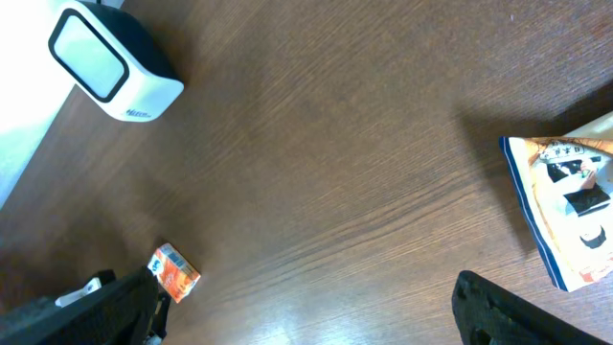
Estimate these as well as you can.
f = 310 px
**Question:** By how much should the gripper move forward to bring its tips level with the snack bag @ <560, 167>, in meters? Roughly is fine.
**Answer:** Roughly 0.12 meters.

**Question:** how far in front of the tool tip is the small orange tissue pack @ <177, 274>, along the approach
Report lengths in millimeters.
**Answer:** 280 millimeters from the fingertips.

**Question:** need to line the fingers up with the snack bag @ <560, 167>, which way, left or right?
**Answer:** Right, I think.

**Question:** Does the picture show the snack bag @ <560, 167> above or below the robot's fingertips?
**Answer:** In the picture, the snack bag @ <560, 167> is above the robot's fingertips.

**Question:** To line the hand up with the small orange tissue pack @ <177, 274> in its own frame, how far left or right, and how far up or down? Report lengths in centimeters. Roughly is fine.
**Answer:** To center the small orange tissue pack @ <177, 274> on the tool axis, the gripper moves 19 centimeters left and 26 centimeters down.

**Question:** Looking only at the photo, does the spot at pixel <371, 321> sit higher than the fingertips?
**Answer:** No.

